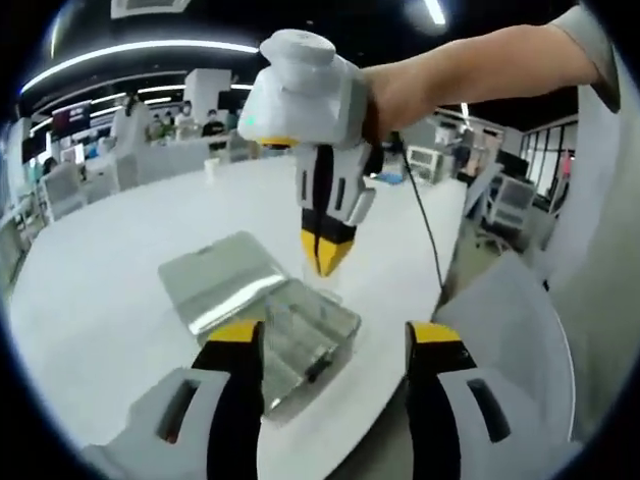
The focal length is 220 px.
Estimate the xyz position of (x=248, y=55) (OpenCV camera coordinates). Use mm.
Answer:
(-1568, -3798, 3088)

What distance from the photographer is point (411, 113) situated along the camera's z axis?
0.14 metres

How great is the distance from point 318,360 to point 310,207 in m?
0.15

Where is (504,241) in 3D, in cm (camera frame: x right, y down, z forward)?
(235.3, 4.4, 201.6)

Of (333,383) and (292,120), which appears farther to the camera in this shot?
(333,383)

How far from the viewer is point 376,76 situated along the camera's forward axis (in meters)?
0.13

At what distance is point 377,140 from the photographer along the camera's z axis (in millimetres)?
146

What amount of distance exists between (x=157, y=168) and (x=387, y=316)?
1177mm

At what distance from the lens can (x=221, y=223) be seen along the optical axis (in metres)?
0.52

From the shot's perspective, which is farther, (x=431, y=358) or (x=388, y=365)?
(x=388, y=365)

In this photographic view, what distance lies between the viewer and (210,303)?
0.25 meters

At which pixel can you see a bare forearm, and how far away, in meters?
(474, 71), 0.109 meters

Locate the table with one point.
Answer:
(107, 301)

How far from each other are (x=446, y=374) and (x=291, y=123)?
0.452ft

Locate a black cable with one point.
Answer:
(430, 234)

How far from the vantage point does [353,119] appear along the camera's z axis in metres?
0.12

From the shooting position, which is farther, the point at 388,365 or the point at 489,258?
the point at 489,258

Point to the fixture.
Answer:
(290,336)

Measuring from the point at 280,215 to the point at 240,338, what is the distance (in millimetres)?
512

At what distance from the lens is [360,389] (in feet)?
0.68

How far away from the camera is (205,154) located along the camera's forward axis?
102.5 cm
